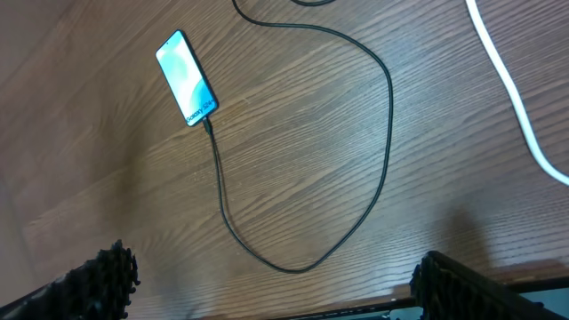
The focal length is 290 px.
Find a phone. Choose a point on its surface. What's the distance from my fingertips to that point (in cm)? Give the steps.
Where the fingertips would meet: pixel (281, 264), depth ≈ 9.5 cm
Phone: pixel (182, 70), depth ≈ 50.2 cm
Ahead = object depth − fingertip depth = 50.2 − 9.5 = 40.7 cm
Right of the fingertips ≈ -17.3 cm
Down from the fingertips ≈ -18.9 cm
Distance = √(ahead² + right² + down²) = √(40.7² + (-17.3)² + (-18.9)²) = 48.1 cm
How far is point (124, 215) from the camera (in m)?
0.632
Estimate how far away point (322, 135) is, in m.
0.415
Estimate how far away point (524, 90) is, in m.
0.309
